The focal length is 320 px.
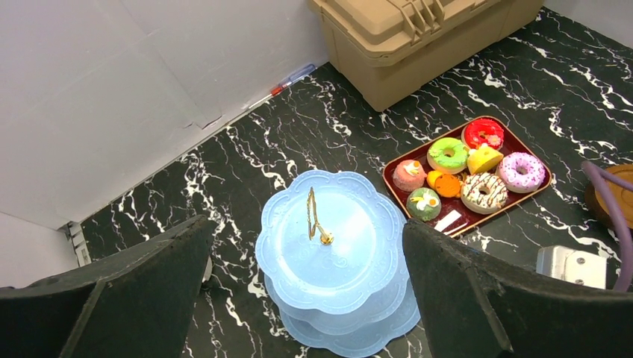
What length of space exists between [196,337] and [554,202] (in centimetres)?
62.9

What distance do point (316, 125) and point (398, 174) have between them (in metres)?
0.214

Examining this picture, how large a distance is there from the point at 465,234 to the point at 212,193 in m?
0.475

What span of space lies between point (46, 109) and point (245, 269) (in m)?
0.428

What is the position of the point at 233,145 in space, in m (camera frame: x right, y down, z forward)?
(-0.168, -0.080, 0.700)

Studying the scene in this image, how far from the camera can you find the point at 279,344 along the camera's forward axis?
503 mm

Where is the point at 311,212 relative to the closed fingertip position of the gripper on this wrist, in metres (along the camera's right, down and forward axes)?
(0.003, 0.015, 0.205)

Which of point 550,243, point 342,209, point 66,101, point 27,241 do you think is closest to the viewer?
point 342,209

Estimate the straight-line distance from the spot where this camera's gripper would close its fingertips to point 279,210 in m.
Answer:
0.218

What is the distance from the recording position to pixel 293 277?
329 millimetres

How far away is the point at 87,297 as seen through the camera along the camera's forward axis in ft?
0.220

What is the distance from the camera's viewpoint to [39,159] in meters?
0.574

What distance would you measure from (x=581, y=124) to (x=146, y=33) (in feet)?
2.548

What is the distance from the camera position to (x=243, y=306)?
54.0 centimetres

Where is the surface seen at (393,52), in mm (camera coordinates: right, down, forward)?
(128, -200, 494)

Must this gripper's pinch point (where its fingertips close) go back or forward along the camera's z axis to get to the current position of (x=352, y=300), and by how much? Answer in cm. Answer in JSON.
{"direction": "forward", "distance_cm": 16.5}

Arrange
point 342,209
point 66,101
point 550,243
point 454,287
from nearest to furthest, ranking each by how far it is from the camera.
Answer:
point 454,287 < point 342,209 < point 550,243 < point 66,101

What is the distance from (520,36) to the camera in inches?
26.92

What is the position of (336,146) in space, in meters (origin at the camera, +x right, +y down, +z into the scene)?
(0.051, -0.071, 0.648)

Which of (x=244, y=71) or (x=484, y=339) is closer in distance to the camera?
(x=484, y=339)

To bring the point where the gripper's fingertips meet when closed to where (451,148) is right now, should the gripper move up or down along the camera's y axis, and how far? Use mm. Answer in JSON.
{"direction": "up", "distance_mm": 77}

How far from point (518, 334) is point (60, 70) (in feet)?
2.149

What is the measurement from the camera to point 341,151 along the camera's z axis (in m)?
0.641

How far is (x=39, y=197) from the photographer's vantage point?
2.035ft

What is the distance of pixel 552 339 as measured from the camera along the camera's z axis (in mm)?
58

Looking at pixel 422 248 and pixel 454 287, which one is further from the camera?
pixel 422 248

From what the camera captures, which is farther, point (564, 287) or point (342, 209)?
point (342, 209)
